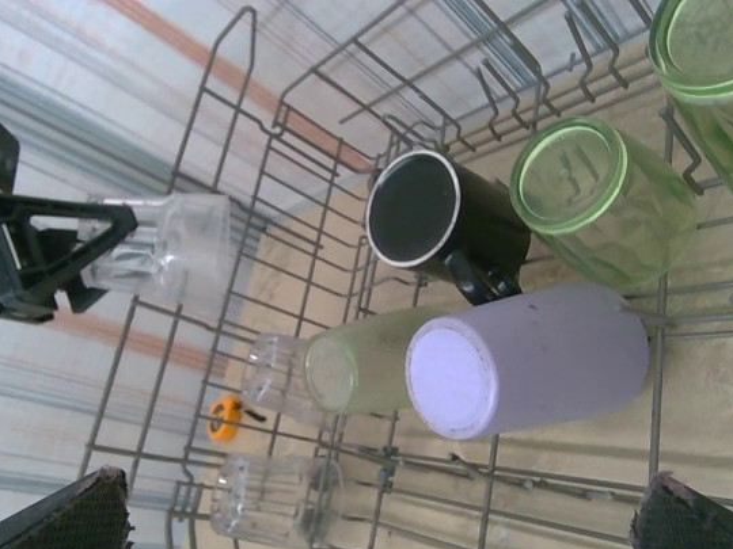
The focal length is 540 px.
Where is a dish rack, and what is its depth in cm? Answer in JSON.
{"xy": [481, 495], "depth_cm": 40.8}
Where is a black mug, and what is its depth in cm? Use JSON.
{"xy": [441, 222], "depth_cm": 33.8}
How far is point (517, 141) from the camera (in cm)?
49.7
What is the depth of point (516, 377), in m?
0.245
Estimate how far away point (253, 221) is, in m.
0.943
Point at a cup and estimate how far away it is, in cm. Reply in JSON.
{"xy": [553, 355], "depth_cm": 25.9}
